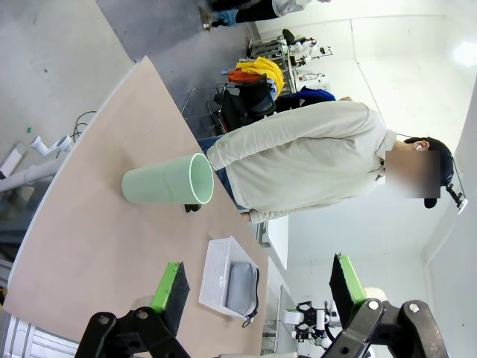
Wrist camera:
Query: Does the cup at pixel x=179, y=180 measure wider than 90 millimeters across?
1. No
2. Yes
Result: 1. No
